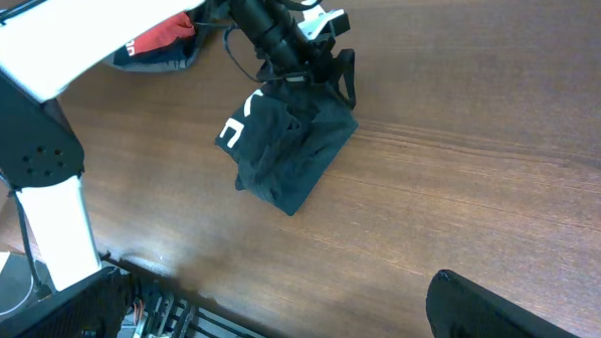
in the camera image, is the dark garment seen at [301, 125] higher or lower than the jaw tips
higher

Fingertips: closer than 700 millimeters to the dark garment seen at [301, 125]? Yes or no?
yes

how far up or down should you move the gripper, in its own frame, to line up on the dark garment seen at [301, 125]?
down: 82 millimeters

